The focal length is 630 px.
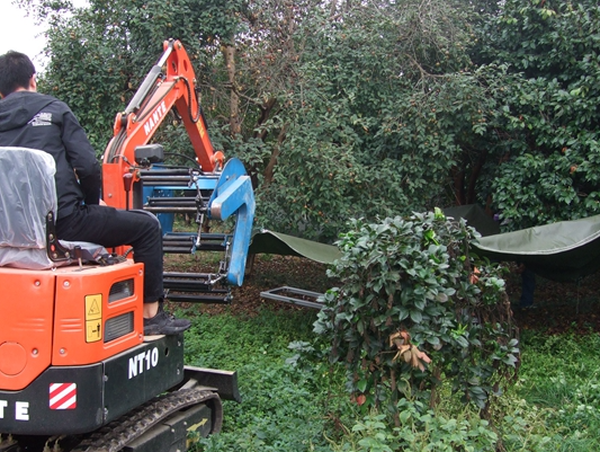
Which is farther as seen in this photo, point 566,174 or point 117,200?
point 566,174

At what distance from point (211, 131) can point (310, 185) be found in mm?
1514

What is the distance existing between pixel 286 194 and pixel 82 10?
13.9 feet

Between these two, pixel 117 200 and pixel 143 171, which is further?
pixel 143 171

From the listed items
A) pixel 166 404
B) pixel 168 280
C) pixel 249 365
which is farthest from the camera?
pixel 249 365

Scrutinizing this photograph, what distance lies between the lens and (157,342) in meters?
3.85

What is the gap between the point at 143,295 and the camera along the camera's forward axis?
3.86m

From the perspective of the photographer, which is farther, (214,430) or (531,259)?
(531,259)

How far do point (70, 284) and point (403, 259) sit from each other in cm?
170

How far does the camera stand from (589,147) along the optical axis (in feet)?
23.9

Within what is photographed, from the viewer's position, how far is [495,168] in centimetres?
876

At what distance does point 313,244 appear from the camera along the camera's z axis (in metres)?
6.93

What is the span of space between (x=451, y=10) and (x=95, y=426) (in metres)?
7.31

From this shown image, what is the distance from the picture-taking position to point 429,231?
3406 millimetres

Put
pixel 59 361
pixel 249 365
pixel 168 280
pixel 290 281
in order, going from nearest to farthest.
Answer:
pixel 59 361 < pixel 168 280 < pixel 249 365 < pixel 290 281

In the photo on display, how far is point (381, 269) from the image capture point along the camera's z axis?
10.7 feet

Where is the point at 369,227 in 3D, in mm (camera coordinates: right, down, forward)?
(387, 7, 3503)

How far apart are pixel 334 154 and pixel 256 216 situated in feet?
4.29

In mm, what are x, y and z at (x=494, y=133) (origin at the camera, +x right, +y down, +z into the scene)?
(2554, -1209, 8339)

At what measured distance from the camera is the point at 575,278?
7234mm

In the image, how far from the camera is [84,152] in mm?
3436

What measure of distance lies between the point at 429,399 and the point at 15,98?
2774 millimetres

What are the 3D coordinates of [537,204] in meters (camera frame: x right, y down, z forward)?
(2.85, -0.26, 7.63)
